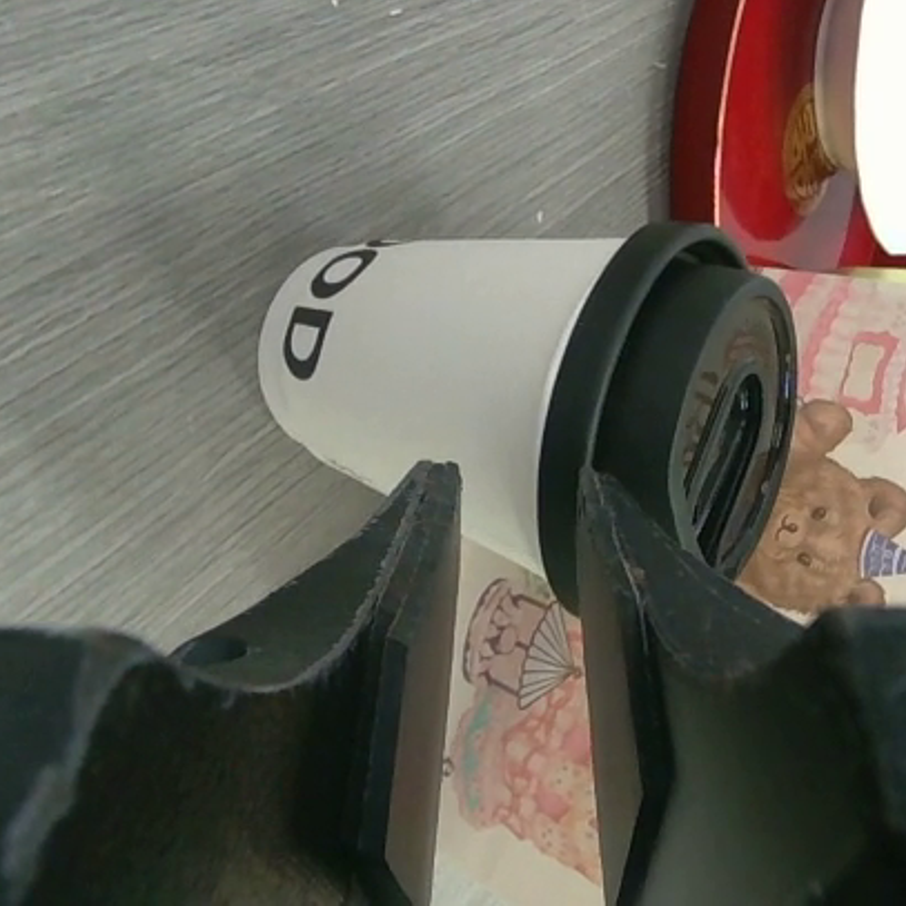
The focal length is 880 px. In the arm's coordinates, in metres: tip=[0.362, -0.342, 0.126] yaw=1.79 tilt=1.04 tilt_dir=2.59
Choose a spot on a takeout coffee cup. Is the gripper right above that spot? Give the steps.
Takeout coffee cup: pixel (524, 361)
Going straight down, the gripper lands at: (176, 391)
Offset right in the picture ≈ 0.014 m
Offset up in the picture ≈ 0.018 m
Picture right, in the arm's axes = (cos(yaw), sin(yaw)) = (cos(1.79), sin(1.79)) = (-0.217, 0.976)
Picture up, in the arm's axes = (-sin(yaw), cos(yaw)) = (-0.976, -0.217)
Move = offset right · picture right + offset up · picture up = 0.014 · (-0.217, 0.976) + 0.018 · (-0.976, -0.217) = (-0.021, 0.010) m
Target = tip + move = (0.362, -0.342) + (-0.021, 0.010) = (0.341, -0.332) m
Distance to move = √((-0.021)² + 0.010²) = 0.023 m
Lined up (within 0.02 m)? 0.023 ≥ 0.02, so no
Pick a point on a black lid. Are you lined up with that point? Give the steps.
Black lid: pixel (673, 392)
Going straight down, the gripper lands at: (176, 391)
Offset right in the picture ≈ 0.022 m
Offset up in the picture ≈ 0.015 m
Picture right, in the arm's axes = (cos(yaw), sin(yaw)) = (cos(1.79), sin(1.79)) = (-0.217, 0.976)
Picture up, in the arm's axes = (-sin(yaw), cos(yaw)) = (-0.976, -0.217)
Move = offset right · picture right + offset up · picture up = 0.022 · (-0.217, 0.976) + 0.015 · (-0.976, -0.217) = (-0.019, 0.018) m
Target = tip + move = (0.362, -0.342) + (-0.019, 0.018) = (0.343, -0.324) m
Distance to move = √((-0.019)² + 0.018²) = 0.026 m
Lined up (within 0.02 m)? 0.026 ≥ 0.02, so no
